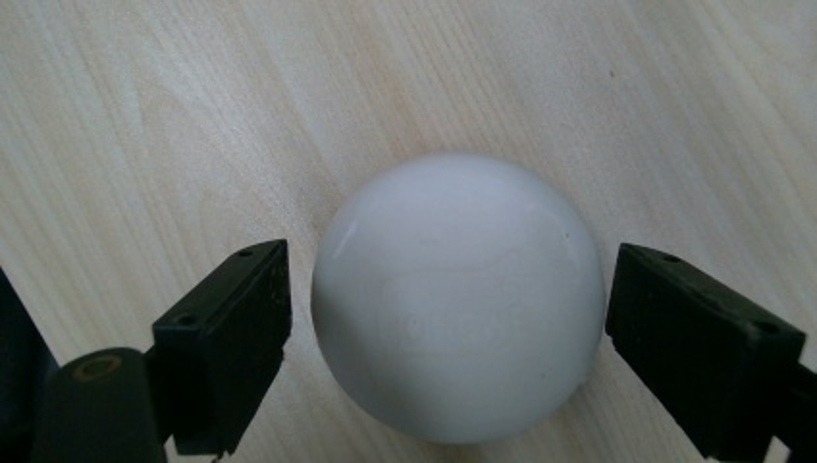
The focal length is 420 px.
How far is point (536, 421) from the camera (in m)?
0.091
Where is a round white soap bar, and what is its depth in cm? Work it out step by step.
Location: (457, 286)
Opposite edges: (313, 299), (604, 299)
Apparent size = 604 - 313 = 291 px
Physical size ≈ 6.3 cm
Depth = focal length × physical size / apparent size = 420 × 6.3 / 291 = 9.1 cm
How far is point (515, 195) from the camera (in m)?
0.086
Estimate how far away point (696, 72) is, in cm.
11.4
